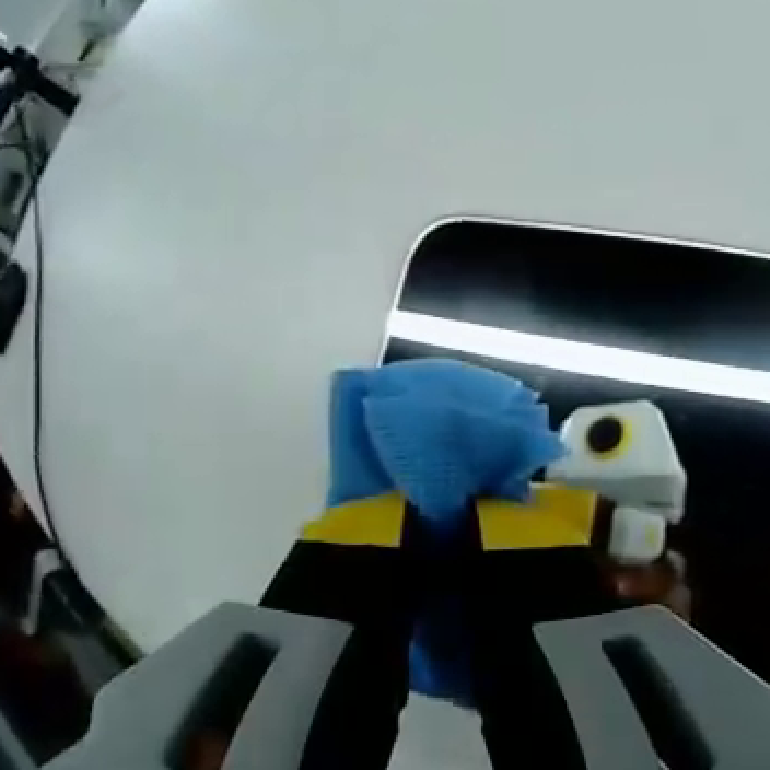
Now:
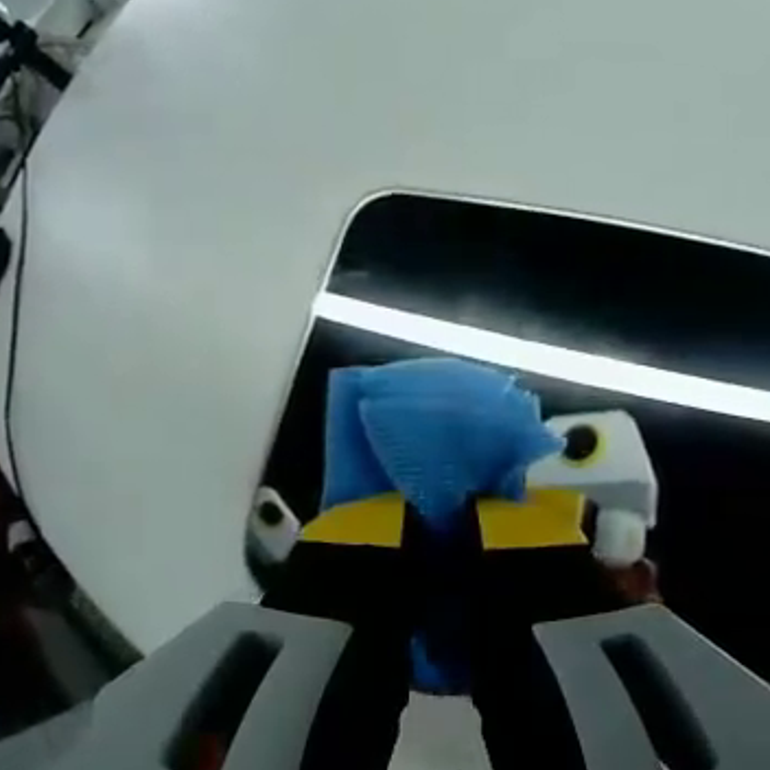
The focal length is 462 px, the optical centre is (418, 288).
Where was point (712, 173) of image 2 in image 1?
[748, 181]
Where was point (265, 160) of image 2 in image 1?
[294, 180]
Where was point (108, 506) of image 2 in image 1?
[148, 538]
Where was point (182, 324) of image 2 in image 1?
[218, 353]
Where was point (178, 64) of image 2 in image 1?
[190, 82]
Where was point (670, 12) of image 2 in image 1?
[694, 15]
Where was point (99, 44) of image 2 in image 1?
[104, 65]
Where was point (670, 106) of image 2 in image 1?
[704, 113]
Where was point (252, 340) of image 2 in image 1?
[295, 367]
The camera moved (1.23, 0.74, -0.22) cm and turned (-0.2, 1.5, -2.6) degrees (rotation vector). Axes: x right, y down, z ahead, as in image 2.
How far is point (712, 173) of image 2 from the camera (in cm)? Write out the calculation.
In image 1: (748, 181)
Lens distortion: too large to triangulate
Depth by eye ≈ 13.7 cm
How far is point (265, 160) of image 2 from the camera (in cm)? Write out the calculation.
In image 1: (294, 180)
Lens distortion: too large to triangulate
Depth by eye ≈ 21.2 cm
